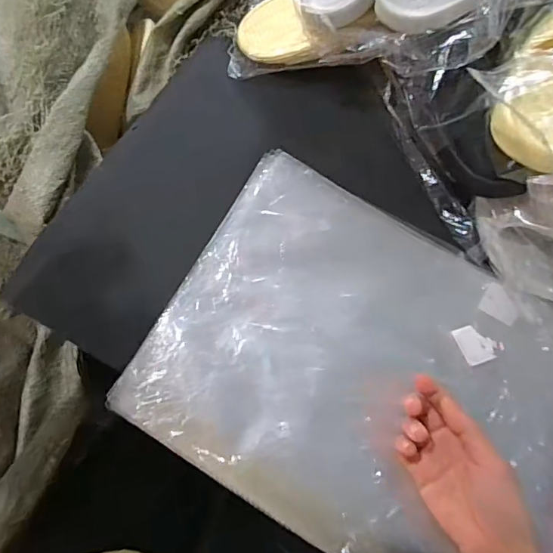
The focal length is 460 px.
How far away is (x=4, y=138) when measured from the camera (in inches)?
18.96

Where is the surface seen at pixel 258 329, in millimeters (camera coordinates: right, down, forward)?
(-20, 46, 450)

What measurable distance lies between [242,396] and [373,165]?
0.350 m

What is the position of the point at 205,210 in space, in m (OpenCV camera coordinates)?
(-0.097, -0.091, 0.605)

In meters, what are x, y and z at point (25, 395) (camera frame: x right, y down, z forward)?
(-0.320, 0.148, 0.571)

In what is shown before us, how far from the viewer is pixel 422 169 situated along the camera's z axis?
1.749 feet

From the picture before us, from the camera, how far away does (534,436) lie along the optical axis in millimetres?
459

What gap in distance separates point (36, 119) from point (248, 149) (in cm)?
26.9

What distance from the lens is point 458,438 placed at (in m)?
0.426

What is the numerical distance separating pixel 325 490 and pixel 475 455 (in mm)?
124

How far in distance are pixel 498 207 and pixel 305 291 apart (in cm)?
21.6

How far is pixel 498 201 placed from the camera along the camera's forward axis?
1.634 feet

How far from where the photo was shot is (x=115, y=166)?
52.0 cm

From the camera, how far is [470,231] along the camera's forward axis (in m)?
0.511

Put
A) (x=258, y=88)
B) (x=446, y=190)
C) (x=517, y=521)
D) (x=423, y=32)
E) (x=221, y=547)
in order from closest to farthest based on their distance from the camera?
(x=517, y=521) < (x=423, y=32) < (x=446, y=190) < (x=258, y=88) < (x=221, y=547)

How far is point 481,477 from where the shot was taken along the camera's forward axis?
1.361ft

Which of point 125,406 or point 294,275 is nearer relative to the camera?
point 125,406

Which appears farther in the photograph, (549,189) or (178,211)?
(178,211)

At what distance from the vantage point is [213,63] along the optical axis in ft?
1.851

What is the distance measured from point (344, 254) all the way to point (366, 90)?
0.235m

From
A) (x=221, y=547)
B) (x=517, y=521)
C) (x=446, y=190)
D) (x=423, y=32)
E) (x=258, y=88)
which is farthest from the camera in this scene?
(x=221, y=547)

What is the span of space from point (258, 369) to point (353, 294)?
0.121 m

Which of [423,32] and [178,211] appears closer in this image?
[423,32]
